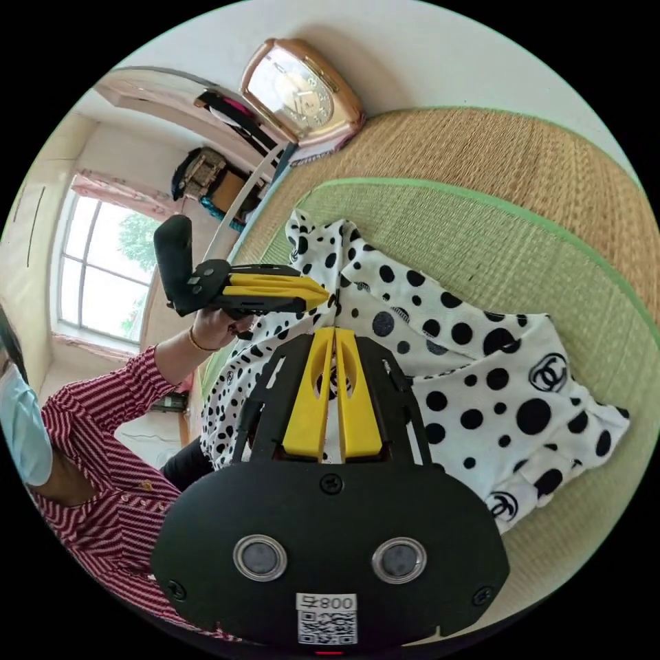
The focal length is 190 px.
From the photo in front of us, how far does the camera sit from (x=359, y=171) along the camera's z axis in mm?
221

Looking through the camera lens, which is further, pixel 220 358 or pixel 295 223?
pixel 220 358

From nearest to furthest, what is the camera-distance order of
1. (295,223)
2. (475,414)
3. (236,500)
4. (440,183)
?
1. (236,500)
2. (475,414)
3. (440,183)
4. (295,223)

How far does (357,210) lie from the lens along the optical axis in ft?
0.684

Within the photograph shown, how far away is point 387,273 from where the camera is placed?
0.155 metres

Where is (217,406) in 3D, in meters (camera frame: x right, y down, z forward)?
(-0.232, 0.145, 0.350)

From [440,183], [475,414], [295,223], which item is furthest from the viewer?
[295,223]

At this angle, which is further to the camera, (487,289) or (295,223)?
(295,223)

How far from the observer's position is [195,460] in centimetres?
33.9

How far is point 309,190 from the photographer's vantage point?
1.007ft

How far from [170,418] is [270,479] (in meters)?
3.743

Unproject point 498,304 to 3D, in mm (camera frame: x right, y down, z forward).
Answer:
(116, -22, 98)

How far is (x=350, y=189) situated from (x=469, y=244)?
192 millimetres

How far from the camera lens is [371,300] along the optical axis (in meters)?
0.170

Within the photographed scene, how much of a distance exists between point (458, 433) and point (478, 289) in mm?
101

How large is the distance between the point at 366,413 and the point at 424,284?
108 mm

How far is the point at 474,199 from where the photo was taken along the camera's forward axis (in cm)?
11.2

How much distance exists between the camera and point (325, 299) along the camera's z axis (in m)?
0.178

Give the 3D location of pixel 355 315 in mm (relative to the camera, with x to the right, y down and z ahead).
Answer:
(26, -21, 180)

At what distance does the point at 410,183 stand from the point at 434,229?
0.258 feet

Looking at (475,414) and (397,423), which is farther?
(475,414)

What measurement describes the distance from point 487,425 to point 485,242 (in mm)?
132

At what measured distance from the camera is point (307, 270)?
237 millimetres
